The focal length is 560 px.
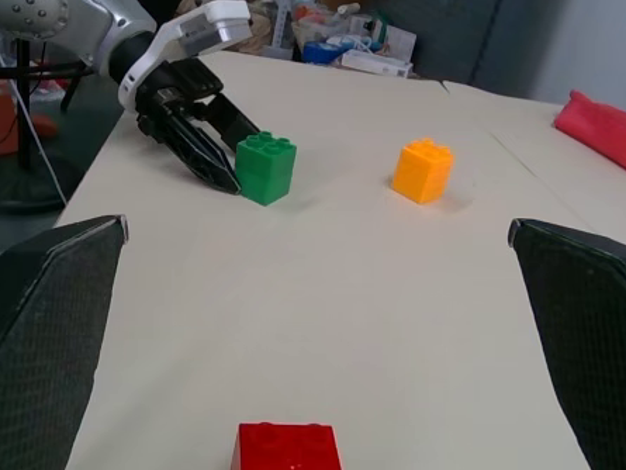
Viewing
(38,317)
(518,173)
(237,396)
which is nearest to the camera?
(38,317)

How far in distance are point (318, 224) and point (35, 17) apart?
233 mm

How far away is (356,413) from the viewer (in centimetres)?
23.1

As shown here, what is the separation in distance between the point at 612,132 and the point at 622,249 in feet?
2.066

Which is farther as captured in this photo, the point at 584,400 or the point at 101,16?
the point at 101,16

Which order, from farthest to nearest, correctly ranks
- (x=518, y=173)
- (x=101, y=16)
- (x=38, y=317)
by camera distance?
(x=518, y=173), (x=101, y=16), (x=38, y=317)

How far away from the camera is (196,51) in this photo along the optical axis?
0.376m

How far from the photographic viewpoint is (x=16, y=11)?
0.344 meters

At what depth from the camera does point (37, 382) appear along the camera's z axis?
6.5cm

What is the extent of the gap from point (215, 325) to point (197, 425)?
0.187ft

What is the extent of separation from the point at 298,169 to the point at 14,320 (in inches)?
14.78

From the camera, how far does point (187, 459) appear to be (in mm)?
197

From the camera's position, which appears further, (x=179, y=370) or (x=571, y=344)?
(x=179, y=370)

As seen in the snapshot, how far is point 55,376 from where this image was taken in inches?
2.78

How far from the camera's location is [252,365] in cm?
24.3

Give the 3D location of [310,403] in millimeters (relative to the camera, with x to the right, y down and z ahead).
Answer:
(-1, 68, 231)

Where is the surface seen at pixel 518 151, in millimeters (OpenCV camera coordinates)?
(214, -88, 586)

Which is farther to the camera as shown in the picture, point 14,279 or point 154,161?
point 154,161

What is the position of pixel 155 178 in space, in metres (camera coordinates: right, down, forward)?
(-0.107, -0.039, 0.374)

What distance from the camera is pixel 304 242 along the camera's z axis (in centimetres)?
34.1

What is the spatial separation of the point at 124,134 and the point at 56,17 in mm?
99

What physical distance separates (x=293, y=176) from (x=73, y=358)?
0.345 metres

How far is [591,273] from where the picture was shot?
7.9 centimetres
